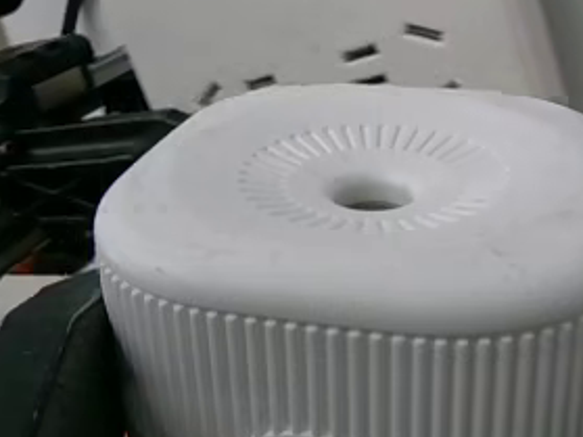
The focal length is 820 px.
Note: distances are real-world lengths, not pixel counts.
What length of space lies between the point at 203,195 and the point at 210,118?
1.06 inches

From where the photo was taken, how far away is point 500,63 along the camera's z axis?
163 millimetres

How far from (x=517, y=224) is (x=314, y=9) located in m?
0.101

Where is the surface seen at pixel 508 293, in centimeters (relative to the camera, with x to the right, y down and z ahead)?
(1.8, 0.6, 6.9)

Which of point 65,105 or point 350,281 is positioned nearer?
point 350,281

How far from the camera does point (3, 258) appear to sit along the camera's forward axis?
210 mm

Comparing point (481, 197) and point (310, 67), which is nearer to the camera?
point (481, 197)

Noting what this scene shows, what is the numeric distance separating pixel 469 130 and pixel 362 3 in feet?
0.225

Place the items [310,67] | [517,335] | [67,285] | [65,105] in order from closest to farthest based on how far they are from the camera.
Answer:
[517,335] < [67,285] < [310,67] < [65,105]

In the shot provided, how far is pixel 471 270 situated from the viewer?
71 millimetres

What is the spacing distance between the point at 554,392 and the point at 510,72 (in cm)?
10.3

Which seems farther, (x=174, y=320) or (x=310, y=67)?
(x=310, y=67)

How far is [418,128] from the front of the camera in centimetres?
10.6

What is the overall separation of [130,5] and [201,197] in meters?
0.109

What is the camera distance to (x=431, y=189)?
3.51 inches

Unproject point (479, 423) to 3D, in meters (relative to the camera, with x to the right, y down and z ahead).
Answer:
(0.016, 0.018, 0.072)

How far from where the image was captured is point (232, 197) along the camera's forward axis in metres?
0.088

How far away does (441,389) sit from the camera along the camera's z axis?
0.232ft

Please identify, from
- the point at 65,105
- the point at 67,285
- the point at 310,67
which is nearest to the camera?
the point at 67,285

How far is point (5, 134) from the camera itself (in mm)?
208

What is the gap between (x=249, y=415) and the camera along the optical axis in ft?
0.252

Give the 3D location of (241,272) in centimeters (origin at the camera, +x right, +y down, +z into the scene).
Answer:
(-0.4, 0.5, 7.4)
